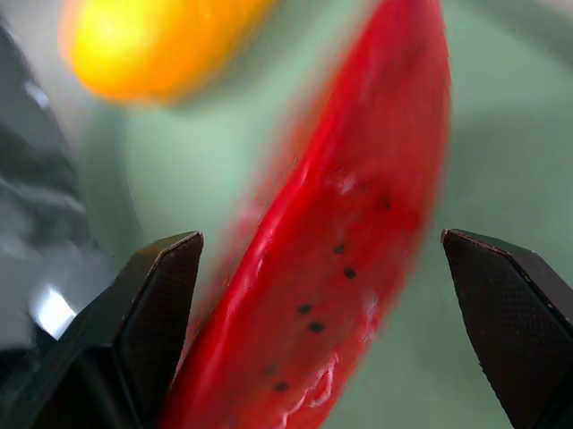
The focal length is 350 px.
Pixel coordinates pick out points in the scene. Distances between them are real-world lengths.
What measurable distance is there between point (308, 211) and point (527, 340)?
4.8 cm

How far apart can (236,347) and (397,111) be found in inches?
2.48

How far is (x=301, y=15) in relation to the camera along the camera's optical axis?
15.1 cm

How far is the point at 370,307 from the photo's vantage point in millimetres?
94

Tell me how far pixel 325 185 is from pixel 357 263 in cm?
2.5

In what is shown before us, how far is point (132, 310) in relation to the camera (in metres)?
0.061

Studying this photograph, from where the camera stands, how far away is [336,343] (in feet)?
0.290

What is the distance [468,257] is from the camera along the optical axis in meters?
0.086

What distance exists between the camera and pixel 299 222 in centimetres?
7.1

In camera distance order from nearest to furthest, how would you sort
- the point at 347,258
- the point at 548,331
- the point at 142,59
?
the point at 548,331 < the point at 347,258 < the point at 142,59

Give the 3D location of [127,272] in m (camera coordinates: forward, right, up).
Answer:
(0.070, -0.030, -0.011)

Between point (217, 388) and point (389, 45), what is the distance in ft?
0.261

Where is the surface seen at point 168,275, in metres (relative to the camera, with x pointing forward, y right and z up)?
(0.074, -0.024, -0.013)

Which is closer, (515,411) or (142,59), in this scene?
(515,411)

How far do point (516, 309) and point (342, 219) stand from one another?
39 millimetres

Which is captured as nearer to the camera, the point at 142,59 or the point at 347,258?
the point at 347,258

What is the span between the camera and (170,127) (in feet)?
0.536

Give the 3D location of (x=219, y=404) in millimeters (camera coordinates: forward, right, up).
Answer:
(70, -12, -38)

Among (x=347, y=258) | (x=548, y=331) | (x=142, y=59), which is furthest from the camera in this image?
(x=142, y=59)

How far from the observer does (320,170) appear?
7.1cm

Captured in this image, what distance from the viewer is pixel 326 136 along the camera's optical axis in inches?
2.75
